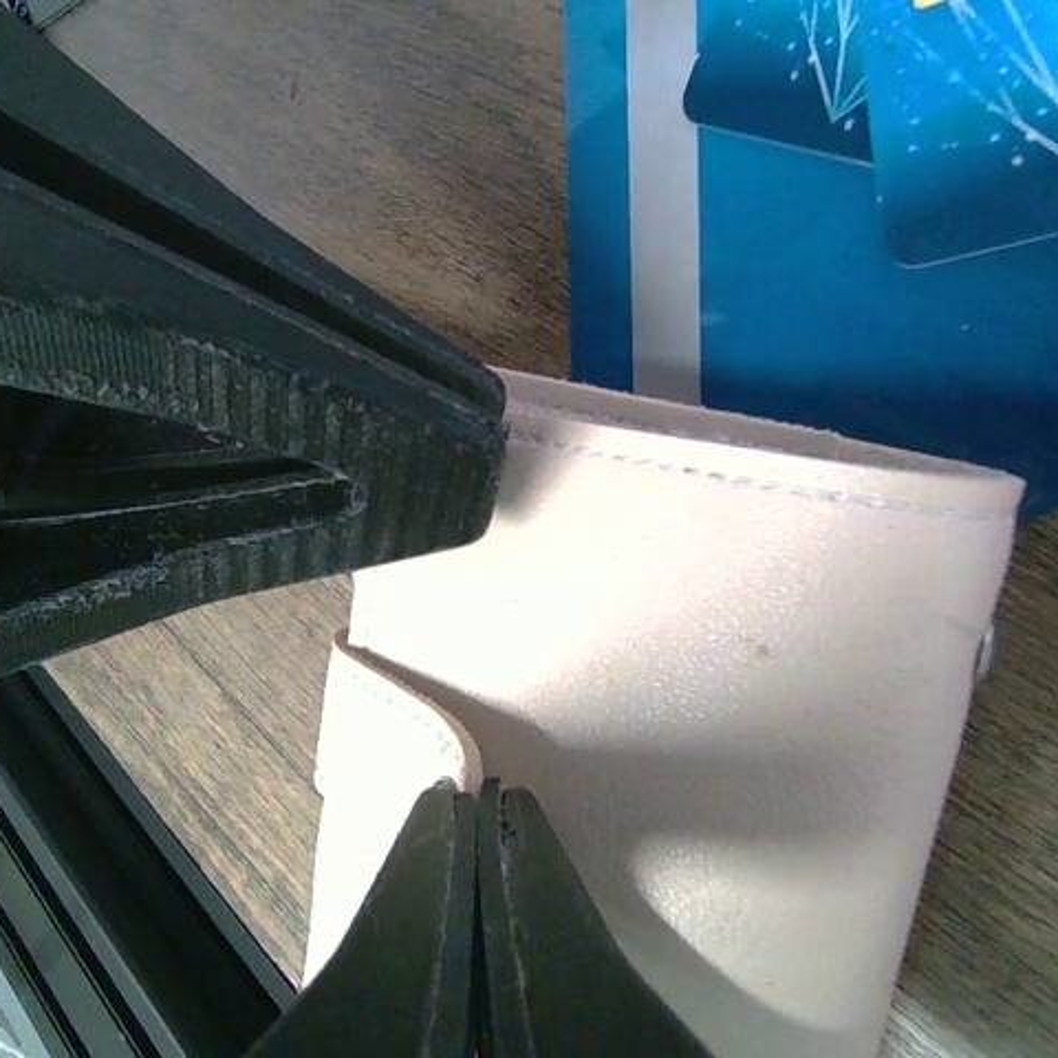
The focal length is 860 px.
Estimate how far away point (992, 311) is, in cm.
8.2
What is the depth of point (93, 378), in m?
0.072
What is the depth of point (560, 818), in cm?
9.6
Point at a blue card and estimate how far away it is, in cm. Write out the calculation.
Location: (781, 78)
Edges: (691, 80), (865, 80)
Size in the image = 865 - 691 = 174 px
Physical size ≈ 1.9 cm
Depth = focal length × physical size / size in the image = 860 × 1.9 / 174 = 9.4 cm
